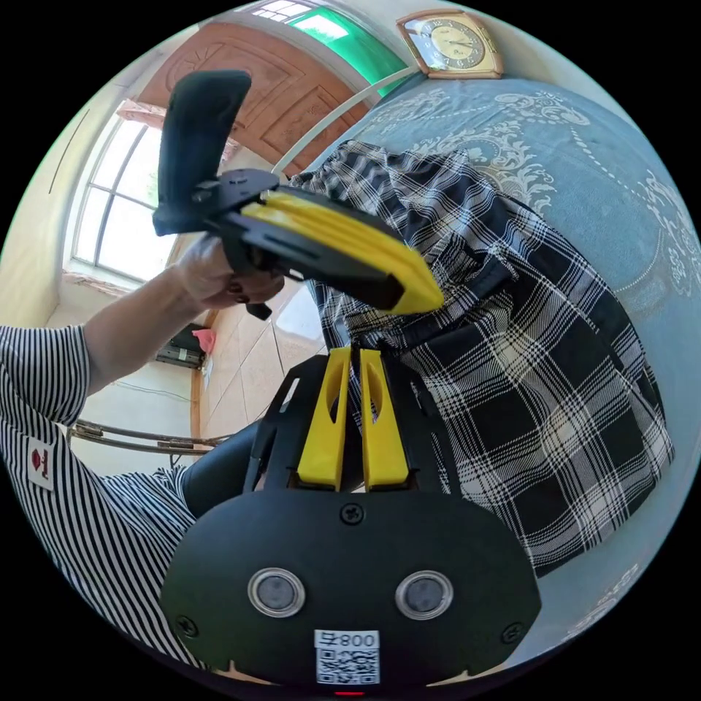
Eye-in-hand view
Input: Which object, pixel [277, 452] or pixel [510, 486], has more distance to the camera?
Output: Pixel [510, 486] is further.
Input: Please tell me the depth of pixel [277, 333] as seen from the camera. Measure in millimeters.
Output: It's about 1229 mm away.
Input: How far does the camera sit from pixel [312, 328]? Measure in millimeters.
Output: Its depth is about 1024 mm.
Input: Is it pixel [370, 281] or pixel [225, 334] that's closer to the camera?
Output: The closer one is pixel [370, 281].
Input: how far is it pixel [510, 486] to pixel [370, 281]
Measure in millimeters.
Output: Best guess: 141 mm.
